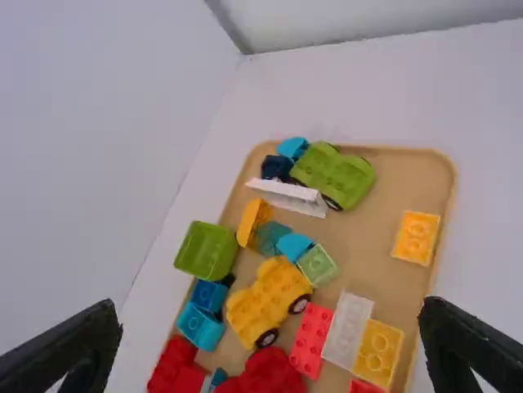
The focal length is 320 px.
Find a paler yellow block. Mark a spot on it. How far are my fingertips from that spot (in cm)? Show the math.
Where the fingertips would meet: pixel (270, 315), depth ≈ 9.5 cm
Paler yellow block: pixel (374, 364), depth ≈ 26.4 cm
Forward = object depth - fingertip depth = 26.4 - 9.5 = 16.9 cm
Right of the fingertips ≈ 8.8 cm
Down from the fingertips ≈ 10.3 cm
Straight-line distance = √(forward² + right² + down²) = √(16.9² + 8.8² + 10.3²) = 21.7 cm
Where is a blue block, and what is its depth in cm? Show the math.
Pixel: (207, 296)
Opposite edges: (203, 308), (213, 283)
Apparent size = √((213 - 203)² + (308 - 283)²) = 27 px
True size ≈ 3.2 cm
Distance = focal length · true size / apparent size = 320 · 3.2 / 27 = 37.9 cm
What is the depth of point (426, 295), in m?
0.285
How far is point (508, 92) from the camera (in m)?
0.331
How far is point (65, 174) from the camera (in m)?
0.387
